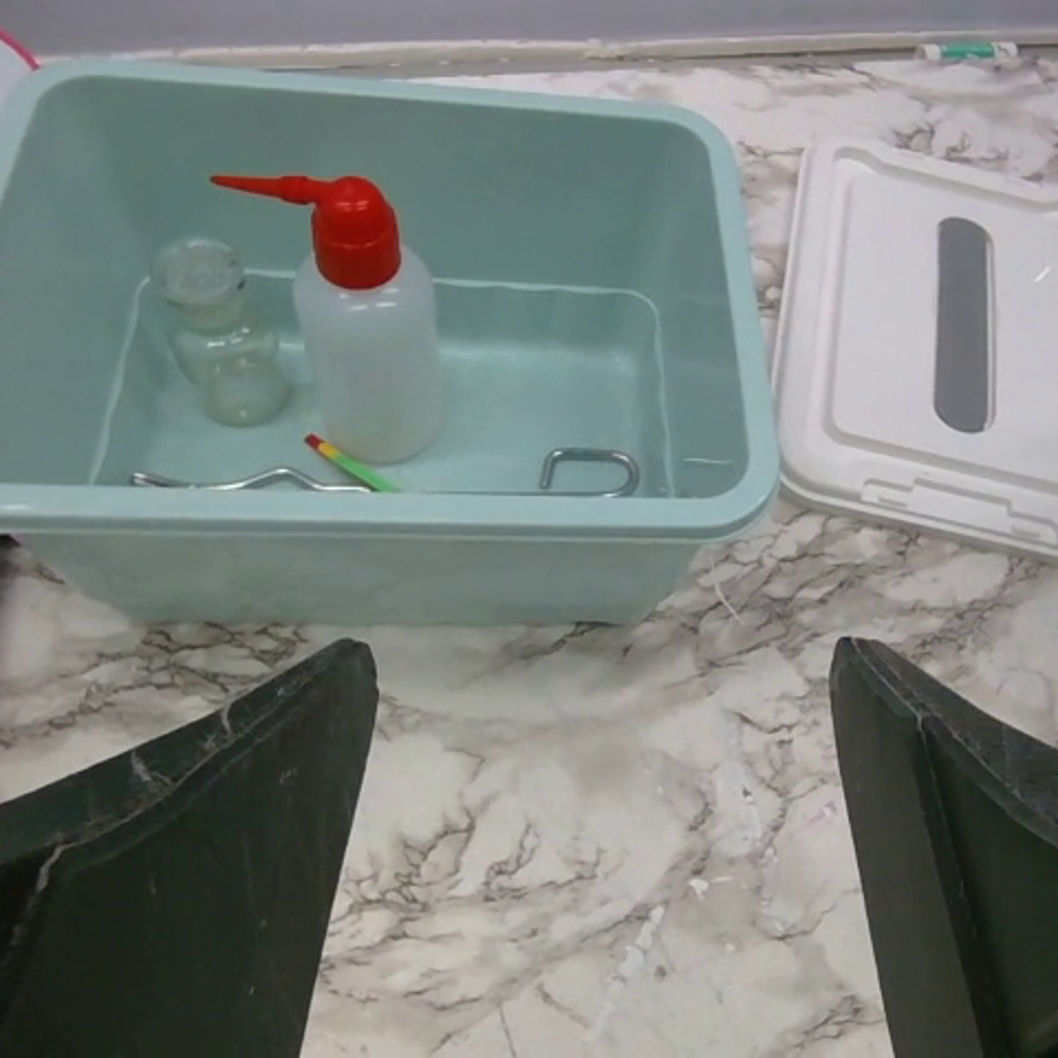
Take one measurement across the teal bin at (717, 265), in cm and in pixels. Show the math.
Real size ≈ 22.9 cm
Edges: (319, 622), (360, 81)
Size in pixels = √((360 - 319)² + (622 - 81)²) = 543 px
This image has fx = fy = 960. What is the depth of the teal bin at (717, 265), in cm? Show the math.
Depth = focal length · real size / size in pixels = 960 · 22.9 / 543 = 40.5 cm
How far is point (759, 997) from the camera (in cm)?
39.0
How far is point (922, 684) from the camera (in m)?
0.120
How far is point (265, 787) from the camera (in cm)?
10.4
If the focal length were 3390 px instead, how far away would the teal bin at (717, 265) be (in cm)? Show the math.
Depth = focal length · real size / size in pixels = 3390 · 22.9 / 543 = 143.0 cm
